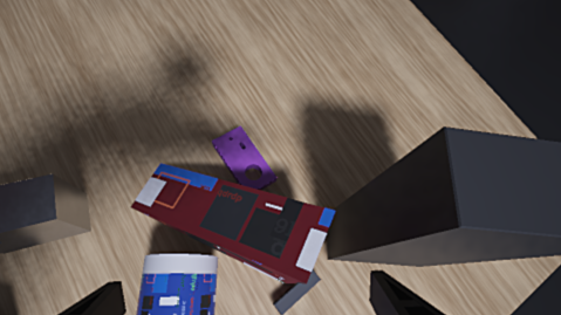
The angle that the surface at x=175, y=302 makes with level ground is 6°.
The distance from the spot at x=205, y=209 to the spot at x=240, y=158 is 8.4 centimetres.
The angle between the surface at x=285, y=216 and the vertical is 59°.
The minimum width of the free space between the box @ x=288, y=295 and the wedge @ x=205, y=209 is 0.8 centimetres.
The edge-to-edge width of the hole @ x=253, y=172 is 2.0 centimetres.
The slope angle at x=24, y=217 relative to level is 0°.
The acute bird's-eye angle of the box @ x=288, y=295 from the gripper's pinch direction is 37°.
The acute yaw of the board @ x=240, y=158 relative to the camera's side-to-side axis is 55°.
